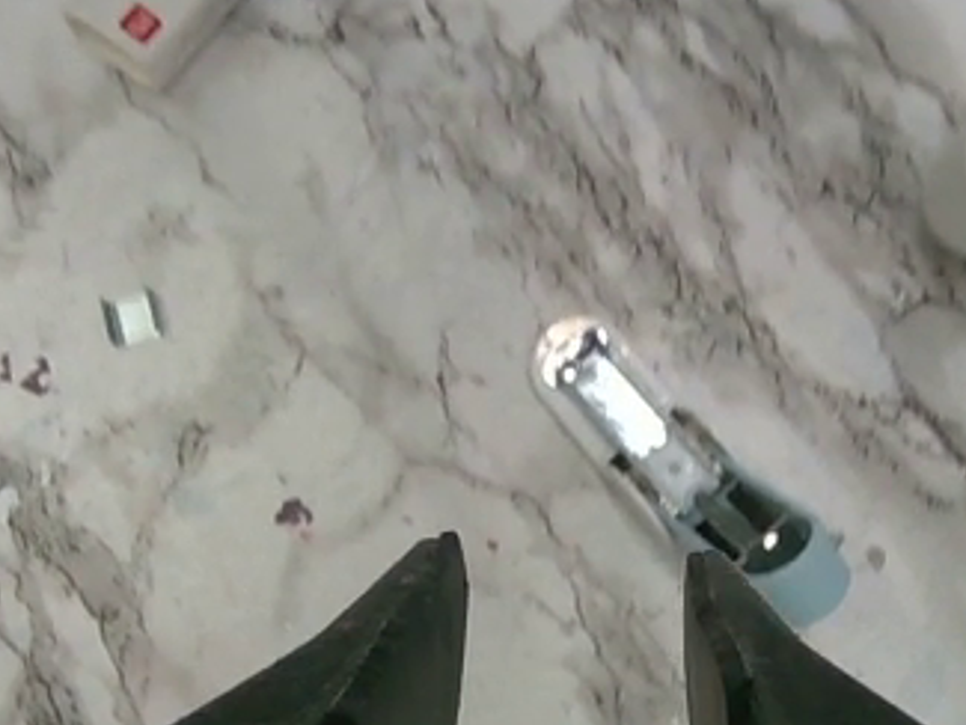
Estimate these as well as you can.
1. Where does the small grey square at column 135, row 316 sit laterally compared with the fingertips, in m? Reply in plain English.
The lateral move that lines the hand up with the small grey square at column 135, row 316 is 0.124 m left.
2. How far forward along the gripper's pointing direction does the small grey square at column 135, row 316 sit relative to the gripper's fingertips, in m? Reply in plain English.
The small grey square at column 135, row 316 lies ahead of the gripper tips, along the gripper axis, by 0.146 m.
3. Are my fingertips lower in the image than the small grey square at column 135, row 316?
Yes.
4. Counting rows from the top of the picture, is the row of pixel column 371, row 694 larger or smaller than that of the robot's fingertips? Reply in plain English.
The row number is larger for pixel column 371, row 694.
